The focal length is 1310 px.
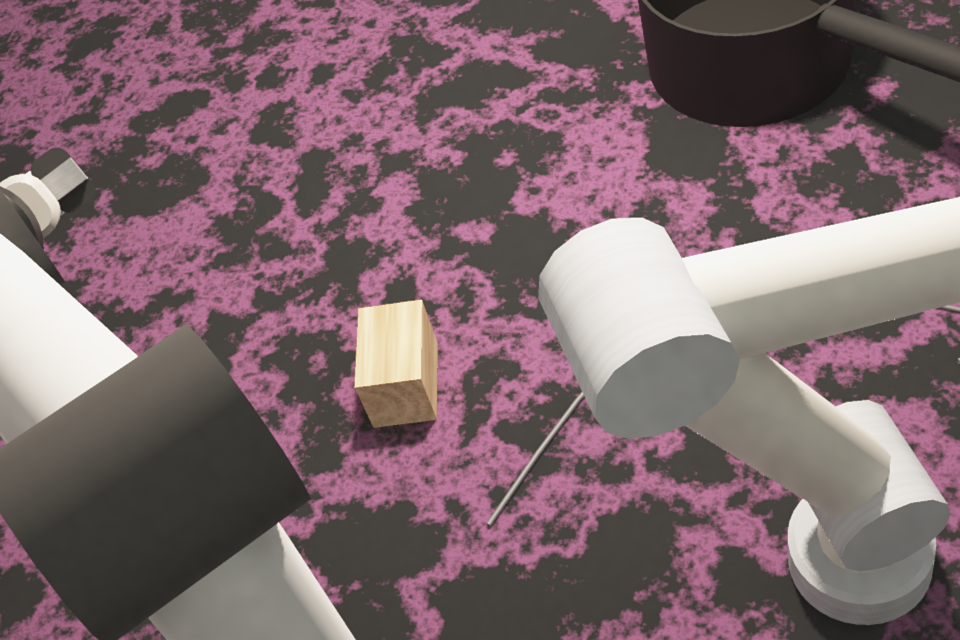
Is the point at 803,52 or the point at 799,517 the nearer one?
the point at 799,517

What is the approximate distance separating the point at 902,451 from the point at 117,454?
47.7 centimetres

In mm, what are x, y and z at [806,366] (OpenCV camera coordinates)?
(221, 31, 889)

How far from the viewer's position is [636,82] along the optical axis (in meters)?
1.092

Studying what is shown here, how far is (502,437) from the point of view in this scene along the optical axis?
901mm

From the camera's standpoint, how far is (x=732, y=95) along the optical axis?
101.2 centimetres

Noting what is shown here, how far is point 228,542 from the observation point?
1.230 ft

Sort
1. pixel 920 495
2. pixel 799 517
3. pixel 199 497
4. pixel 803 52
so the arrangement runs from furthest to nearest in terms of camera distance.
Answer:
pixel 803 52 > pixel 799 517 > pixel 920 495 > pixel 199 497

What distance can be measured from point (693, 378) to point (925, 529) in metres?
0.247

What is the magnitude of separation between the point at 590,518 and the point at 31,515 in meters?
0.539

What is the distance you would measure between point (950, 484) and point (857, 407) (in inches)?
5.42

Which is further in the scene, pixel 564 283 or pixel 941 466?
pixel 941 466

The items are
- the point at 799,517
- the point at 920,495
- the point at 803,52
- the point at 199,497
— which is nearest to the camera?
the point at 199,497

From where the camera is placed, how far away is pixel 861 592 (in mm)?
747

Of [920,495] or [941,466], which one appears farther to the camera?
[941,466]

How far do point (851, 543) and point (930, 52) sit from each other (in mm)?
377

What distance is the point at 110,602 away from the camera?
0.359 meters

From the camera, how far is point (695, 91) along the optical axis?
102.6 centimetres

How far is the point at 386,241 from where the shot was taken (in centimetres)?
103.6

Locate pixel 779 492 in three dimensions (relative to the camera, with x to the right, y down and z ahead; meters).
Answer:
(0.190, 0.110, 0.835)

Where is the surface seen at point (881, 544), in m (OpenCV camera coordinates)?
(0.215, 0.120, 0.704)

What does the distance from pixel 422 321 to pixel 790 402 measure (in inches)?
14.19

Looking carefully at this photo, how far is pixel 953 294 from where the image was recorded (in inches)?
23.70
